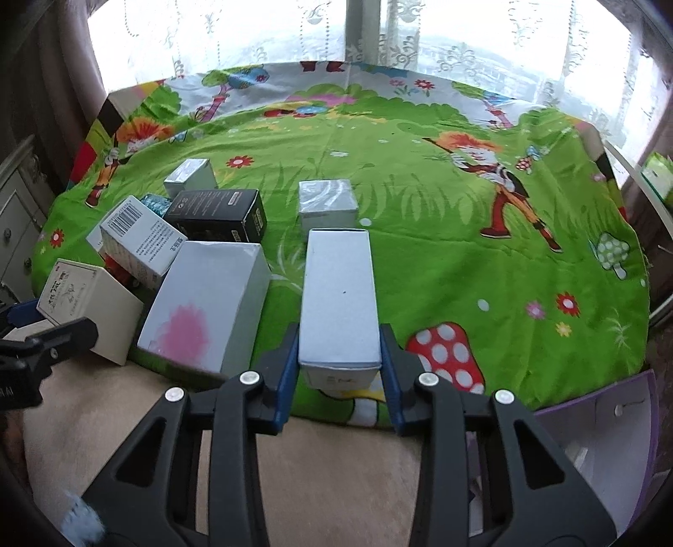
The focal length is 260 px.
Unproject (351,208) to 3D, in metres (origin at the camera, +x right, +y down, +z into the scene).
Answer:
(0.009, -0.040, 0.192)

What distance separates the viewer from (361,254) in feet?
0.447

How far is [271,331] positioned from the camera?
0.166m

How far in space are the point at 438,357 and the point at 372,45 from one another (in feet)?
2.025

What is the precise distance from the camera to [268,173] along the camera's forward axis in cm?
27.7

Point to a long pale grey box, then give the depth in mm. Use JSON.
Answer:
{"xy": [338, 294], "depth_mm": 120}

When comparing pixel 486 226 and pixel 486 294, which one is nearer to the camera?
pixel 486 294

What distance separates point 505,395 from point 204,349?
139 mm

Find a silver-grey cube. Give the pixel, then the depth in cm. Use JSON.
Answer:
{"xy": [328, 204], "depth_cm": 19.2}

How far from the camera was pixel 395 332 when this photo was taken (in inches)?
6.52

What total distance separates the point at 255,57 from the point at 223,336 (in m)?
0.652

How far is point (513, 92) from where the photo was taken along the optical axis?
42.1 centimetres

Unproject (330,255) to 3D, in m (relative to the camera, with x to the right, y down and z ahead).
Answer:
(-0.005, -0.003, 0.134)

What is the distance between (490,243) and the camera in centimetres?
21.5

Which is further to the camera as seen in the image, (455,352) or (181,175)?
(181,175)

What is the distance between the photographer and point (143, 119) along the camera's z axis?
0.340 meters

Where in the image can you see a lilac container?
[606, 425]

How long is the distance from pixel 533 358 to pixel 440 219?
15.3cm

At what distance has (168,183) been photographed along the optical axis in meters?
0.210

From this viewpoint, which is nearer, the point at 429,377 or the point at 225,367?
the point at 429,377
